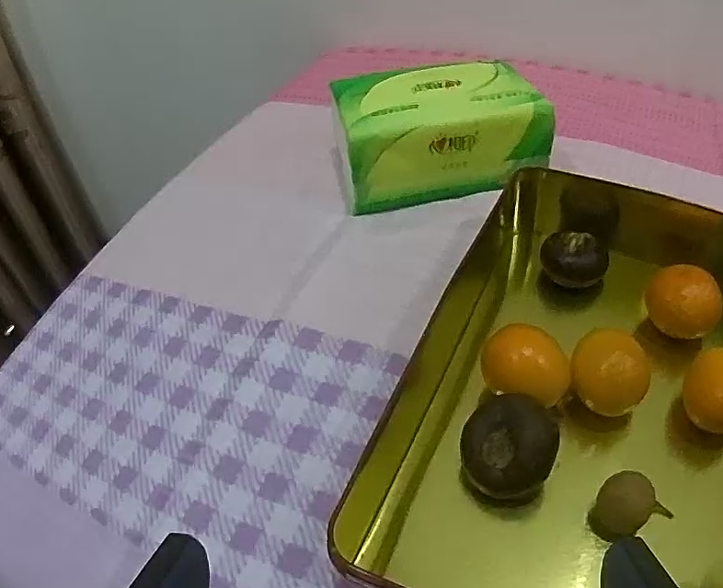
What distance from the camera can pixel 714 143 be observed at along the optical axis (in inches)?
15.75

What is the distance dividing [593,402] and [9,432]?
32.1 cm

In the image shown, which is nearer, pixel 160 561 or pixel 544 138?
pixel 160 561

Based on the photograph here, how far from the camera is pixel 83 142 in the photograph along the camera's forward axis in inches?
38.09

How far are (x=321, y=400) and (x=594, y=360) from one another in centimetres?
12.8

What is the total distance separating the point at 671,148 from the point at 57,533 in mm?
490

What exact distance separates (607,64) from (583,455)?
1.398 feet

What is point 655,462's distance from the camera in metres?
0.218

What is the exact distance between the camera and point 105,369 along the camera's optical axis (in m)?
0.309

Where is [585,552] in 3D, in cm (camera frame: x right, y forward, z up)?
(8.9, 19.6, -10.1)

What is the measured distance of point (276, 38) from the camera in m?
0.648

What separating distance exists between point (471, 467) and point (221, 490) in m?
0.113

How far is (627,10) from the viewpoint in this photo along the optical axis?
1.459 feet

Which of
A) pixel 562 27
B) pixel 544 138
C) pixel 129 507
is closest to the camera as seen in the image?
pixel 129 507

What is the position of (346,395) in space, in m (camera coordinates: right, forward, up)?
(-0.007, 0.267, -0.048)

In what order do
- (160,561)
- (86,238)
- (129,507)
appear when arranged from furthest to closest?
1. (86,238)
2. (129,507)
3. (160,561)

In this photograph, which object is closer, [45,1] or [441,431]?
[441,431]

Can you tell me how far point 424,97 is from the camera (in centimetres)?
34.7

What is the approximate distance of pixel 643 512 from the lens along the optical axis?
18.8cm

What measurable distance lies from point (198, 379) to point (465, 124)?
21.5 cm

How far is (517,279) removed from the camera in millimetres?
308

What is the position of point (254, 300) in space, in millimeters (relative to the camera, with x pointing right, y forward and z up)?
(-62, 327, -3)

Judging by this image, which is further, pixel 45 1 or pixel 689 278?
pixel 45 1
